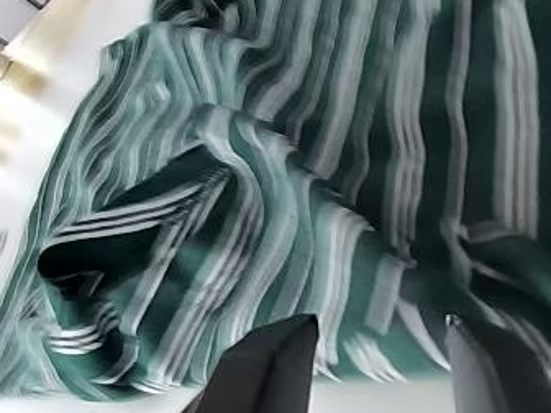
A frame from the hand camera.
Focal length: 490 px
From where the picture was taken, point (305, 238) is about 16 centimeters away.
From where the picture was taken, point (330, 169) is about 19 centimeters away.
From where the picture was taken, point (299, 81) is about 24 centimeters away.
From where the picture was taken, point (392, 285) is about 12 centimeters away.
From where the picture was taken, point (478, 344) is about 7 centimeters away.
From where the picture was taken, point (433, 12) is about 19 centimeters away.
